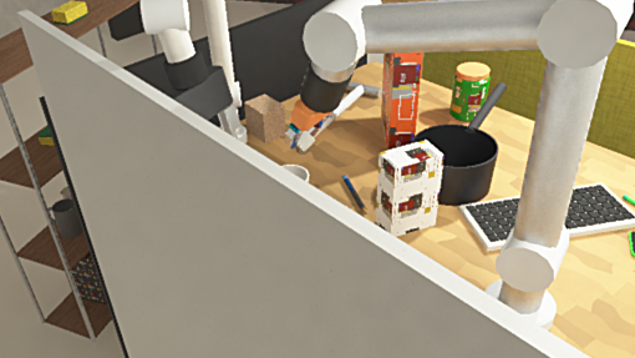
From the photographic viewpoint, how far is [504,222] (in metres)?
1.210

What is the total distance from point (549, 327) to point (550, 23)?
0.500 meters

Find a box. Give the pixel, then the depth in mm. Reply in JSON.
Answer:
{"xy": [265, 119], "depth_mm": 1472}

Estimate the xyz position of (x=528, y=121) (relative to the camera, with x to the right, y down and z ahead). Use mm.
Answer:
(503, -135, 1553)

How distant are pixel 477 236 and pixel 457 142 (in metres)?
0.265

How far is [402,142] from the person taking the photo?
1406 millimetres

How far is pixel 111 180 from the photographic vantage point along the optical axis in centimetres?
109.6

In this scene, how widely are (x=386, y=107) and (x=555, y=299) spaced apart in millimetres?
586

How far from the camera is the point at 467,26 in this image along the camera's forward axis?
77.7cm

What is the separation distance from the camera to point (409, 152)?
1152mm

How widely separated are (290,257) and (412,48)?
32.4cm

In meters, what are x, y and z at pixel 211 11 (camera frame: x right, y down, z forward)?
(-0.219, -0.341, 1.256)

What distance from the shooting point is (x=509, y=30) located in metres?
0.763

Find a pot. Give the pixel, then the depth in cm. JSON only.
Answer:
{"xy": [465, 154], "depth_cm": 139.1}

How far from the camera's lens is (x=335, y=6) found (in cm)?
82.1

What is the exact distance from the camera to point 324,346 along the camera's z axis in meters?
0.711
